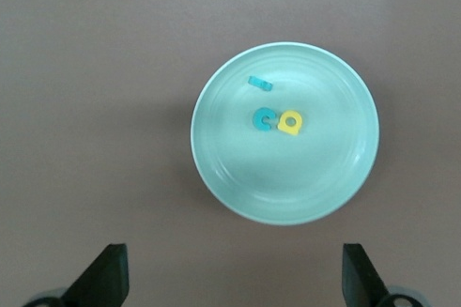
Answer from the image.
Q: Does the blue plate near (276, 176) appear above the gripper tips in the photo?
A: yes
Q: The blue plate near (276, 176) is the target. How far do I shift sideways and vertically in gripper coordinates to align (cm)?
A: 2.9 cm to the right, 2.8 cm down
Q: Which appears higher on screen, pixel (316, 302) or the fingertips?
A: the fingertips
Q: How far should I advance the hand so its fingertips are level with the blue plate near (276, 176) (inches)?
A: 9.4 in
